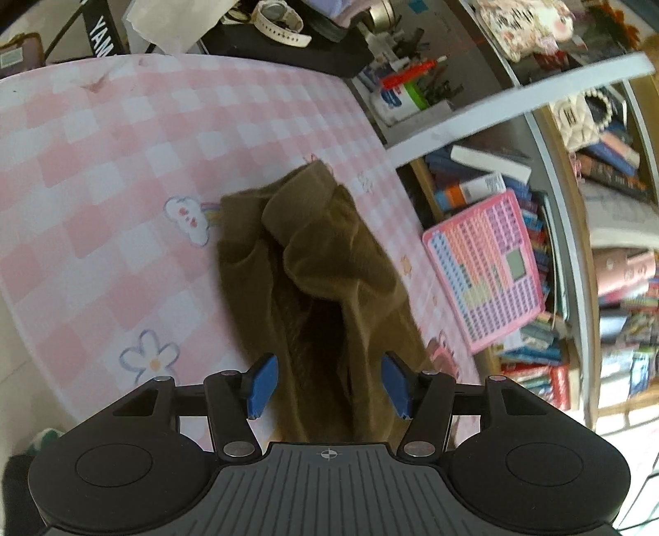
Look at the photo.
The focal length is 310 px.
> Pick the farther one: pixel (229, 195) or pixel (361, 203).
pixel (361, 203)
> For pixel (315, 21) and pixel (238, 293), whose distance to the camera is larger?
pixel (315, 21)
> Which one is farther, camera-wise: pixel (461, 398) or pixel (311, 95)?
pixel (311, 95)
